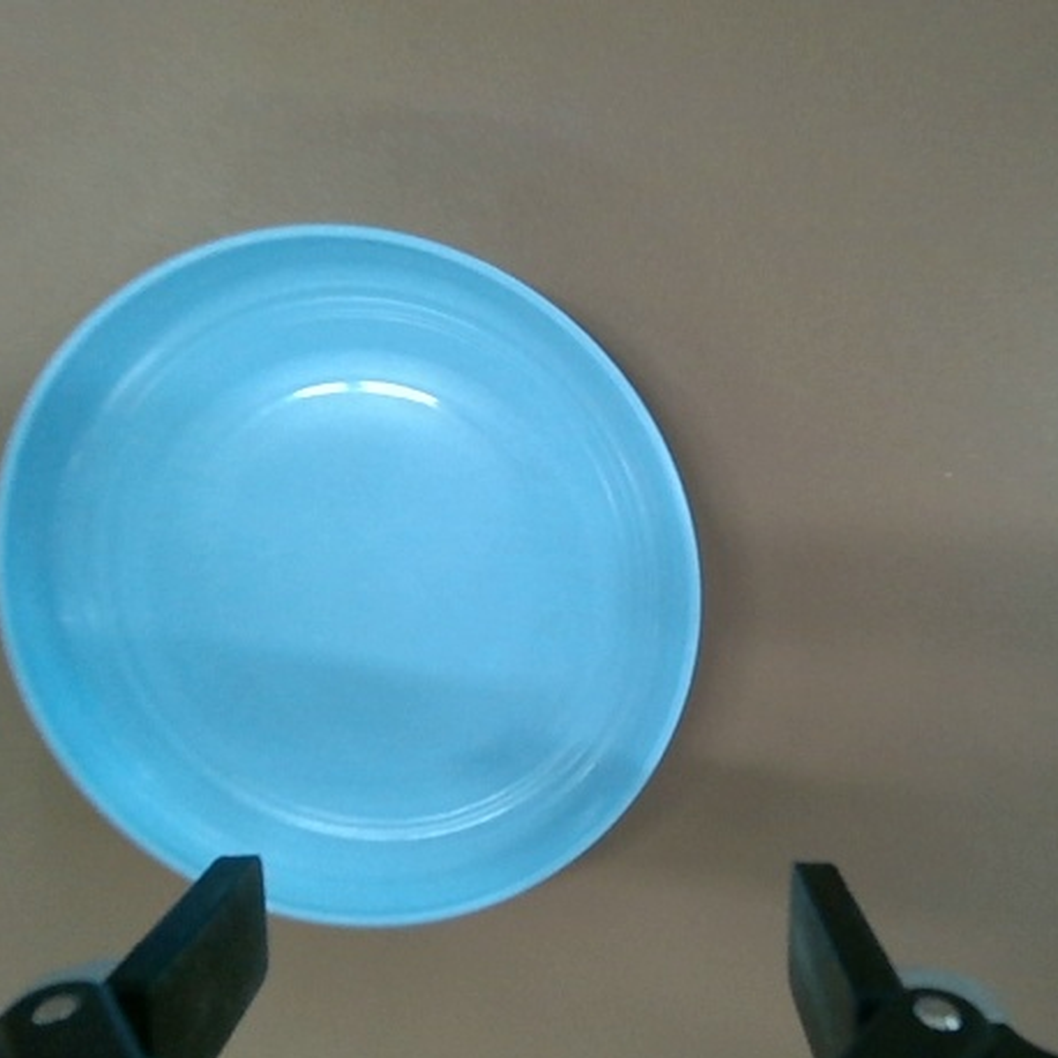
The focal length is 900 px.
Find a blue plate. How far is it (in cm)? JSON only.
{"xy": [347, 571], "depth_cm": 26.4}
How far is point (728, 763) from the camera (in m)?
0.273
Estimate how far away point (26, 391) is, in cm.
26.6
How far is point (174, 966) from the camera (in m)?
0.116
